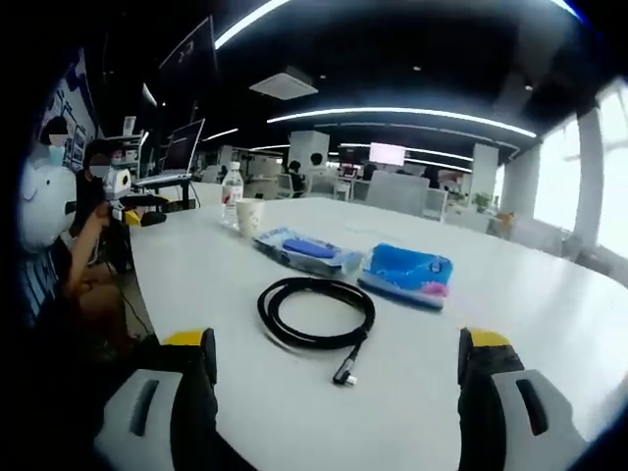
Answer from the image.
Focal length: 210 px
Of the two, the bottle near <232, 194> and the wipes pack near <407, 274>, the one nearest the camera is the wipes pack.
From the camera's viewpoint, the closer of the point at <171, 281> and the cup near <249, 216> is the point at <171, 281>.
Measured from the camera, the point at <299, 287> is 27.4 centimeters away.
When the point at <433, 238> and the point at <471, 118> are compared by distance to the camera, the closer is the point at <433, 238>.
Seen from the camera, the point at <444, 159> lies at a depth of 467.2 centimeters.
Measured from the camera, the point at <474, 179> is 443.9 centimeters away.
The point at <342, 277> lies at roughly 33.1 centimeters from the camera.
